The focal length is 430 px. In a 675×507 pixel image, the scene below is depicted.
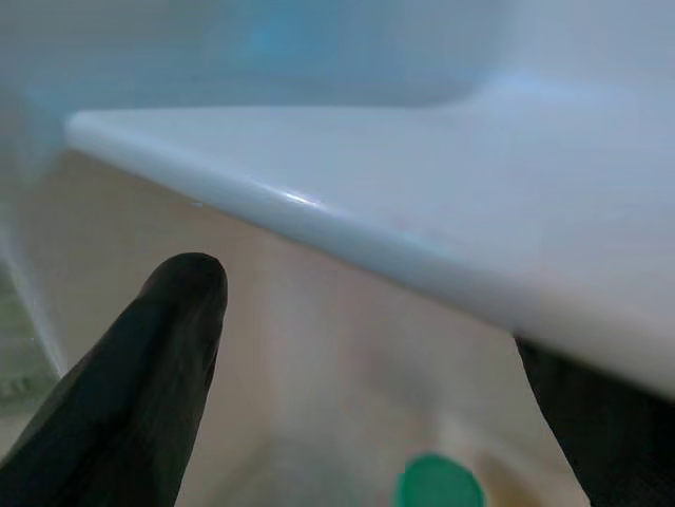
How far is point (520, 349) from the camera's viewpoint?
0.285 ft

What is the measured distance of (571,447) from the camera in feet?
0.249

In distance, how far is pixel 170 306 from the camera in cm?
7.3

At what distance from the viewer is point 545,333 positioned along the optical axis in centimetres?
7.8

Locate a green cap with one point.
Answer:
[439,481]

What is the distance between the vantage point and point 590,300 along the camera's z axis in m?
0.073

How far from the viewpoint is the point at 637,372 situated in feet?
0.230

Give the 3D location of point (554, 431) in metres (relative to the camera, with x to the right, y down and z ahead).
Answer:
(0.042, 0.035, 0.081)

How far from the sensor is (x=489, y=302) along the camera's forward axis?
8.0 centimetres

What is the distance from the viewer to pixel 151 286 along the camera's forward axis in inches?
3.07

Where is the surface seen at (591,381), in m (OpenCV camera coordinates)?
(0.043, 0.022, 0.071)
